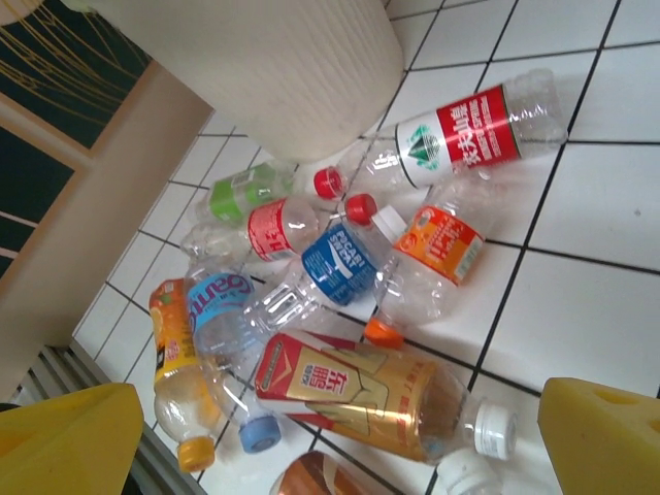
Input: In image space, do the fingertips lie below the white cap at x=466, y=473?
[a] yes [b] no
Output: b
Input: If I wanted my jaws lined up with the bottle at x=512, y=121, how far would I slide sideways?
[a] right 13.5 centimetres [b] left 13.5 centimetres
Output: a
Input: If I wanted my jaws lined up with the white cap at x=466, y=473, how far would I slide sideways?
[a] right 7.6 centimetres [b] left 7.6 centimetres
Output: a
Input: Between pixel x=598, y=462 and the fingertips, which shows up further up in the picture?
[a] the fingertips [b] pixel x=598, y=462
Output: a
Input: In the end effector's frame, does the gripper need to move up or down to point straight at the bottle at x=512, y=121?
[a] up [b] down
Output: a
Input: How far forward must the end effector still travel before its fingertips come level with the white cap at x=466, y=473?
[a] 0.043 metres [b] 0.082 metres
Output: b
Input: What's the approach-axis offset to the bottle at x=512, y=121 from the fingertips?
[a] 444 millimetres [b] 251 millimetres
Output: b
